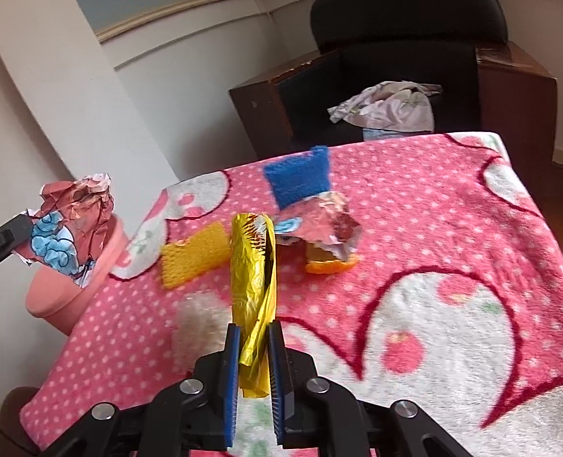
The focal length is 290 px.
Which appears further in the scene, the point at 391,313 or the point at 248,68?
the point at 248,68

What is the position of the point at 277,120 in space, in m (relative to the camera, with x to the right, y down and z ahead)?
(-0.008, -0.330, 0.834)

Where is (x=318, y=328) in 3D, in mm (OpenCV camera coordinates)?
(28, 71, 198)

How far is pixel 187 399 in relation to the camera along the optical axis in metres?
0.06

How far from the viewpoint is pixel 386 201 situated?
28.1 centimetres

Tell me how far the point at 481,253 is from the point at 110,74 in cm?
94.4

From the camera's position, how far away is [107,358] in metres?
0.23

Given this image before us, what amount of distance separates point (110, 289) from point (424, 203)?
37.3cm

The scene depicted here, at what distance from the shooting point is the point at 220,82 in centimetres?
121.0

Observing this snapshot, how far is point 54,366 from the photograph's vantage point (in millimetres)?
226

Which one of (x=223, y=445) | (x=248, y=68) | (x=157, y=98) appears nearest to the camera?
(x=223, y=445)

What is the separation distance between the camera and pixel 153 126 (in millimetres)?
1032

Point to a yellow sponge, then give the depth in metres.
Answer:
(194,254), 0.293 metres

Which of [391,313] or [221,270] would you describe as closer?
[391,313]

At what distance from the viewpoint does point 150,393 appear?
187mm

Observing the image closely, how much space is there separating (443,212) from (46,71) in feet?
3.09

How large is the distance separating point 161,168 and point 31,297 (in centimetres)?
61.8

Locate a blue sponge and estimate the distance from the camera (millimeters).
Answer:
(298, 177), 241 millimeters

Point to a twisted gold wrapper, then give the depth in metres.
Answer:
(254,266), 0.127 metres

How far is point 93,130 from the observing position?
26.48 inches

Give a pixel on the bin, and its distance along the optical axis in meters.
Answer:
[72, 296], 0.293 meters

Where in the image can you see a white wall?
(16, 112)
